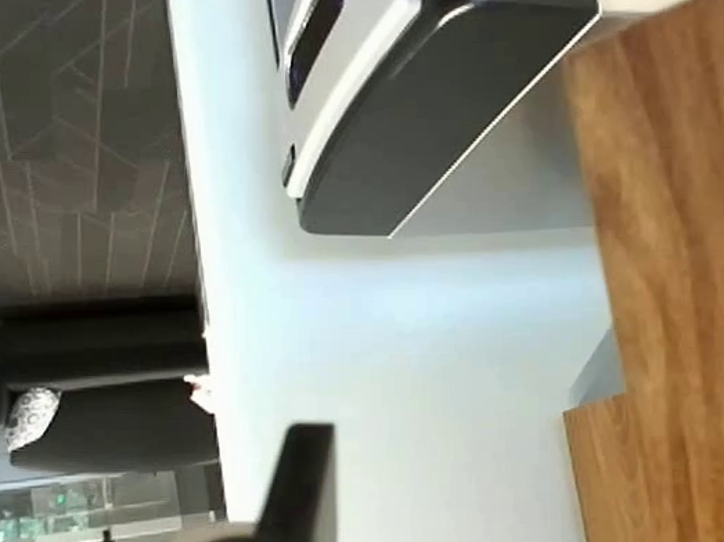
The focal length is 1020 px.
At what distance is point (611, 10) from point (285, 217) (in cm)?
45.9

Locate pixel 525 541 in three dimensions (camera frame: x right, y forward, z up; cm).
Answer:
(14.7, 89.3, -24.4)

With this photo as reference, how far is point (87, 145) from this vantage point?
3284 millimetres

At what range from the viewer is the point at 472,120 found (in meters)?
0.632

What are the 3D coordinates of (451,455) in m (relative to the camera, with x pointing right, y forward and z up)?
(0.081, 0.902, -0.167)

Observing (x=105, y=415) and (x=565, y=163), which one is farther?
(x=105, y=415)

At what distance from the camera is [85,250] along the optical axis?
4116 millimetres

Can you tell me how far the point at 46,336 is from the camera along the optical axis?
4525 millimetres

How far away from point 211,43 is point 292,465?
0.872 m

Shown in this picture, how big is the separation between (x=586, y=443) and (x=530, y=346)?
115 mm

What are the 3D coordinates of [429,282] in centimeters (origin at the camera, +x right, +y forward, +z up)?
(6.4, 95.0, -1.2)

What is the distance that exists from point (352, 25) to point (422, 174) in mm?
155

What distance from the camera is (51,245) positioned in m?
4.003

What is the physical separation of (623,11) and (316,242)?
45.3 cm

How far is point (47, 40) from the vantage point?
2699 millimetres

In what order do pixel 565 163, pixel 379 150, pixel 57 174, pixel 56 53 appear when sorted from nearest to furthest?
pixel 379 150 < pixel 565 163 < pixel 56 53 < pixel 57 174

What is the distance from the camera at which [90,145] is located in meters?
3.287

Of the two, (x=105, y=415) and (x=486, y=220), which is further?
(x=105, y=415)

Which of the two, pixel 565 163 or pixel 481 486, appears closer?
pixel 565 163

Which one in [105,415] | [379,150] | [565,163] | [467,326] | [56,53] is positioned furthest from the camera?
[105,415]

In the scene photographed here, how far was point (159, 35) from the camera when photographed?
2.751 metres

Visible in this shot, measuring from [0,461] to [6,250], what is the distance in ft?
4.116

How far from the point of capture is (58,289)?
4.492 meters
